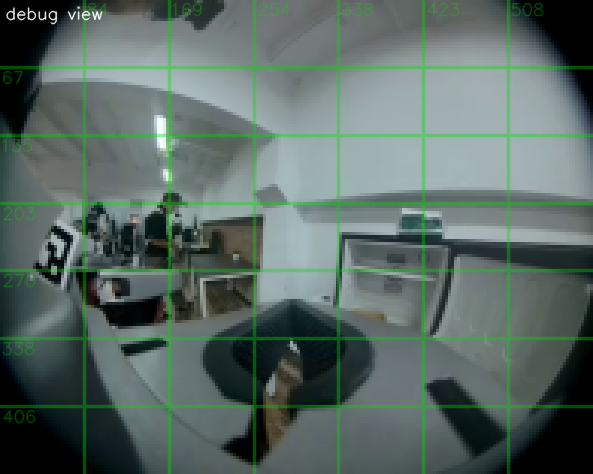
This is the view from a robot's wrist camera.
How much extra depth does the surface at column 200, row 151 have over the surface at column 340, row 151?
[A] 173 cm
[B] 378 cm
A
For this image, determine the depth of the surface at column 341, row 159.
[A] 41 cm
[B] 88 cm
B
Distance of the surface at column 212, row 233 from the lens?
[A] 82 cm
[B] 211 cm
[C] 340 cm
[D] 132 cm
C
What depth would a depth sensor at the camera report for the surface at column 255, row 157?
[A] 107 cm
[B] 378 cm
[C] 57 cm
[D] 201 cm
D
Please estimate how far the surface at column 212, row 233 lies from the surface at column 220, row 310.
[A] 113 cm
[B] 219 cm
B
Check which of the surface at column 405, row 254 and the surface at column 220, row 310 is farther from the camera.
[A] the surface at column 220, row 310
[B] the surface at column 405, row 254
A
